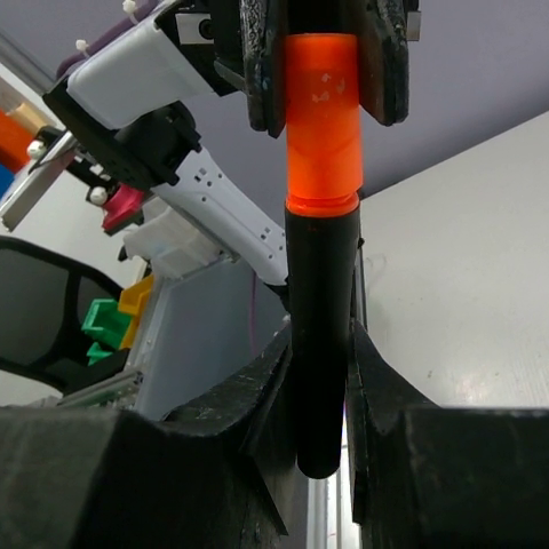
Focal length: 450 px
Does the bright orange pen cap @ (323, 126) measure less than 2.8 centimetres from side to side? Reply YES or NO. YES
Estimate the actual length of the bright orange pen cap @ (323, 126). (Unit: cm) ~3.2 centimetres
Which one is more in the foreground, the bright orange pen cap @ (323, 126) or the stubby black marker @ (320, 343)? The bright orange pen cap
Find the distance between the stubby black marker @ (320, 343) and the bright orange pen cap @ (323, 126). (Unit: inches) ~2.0 inches
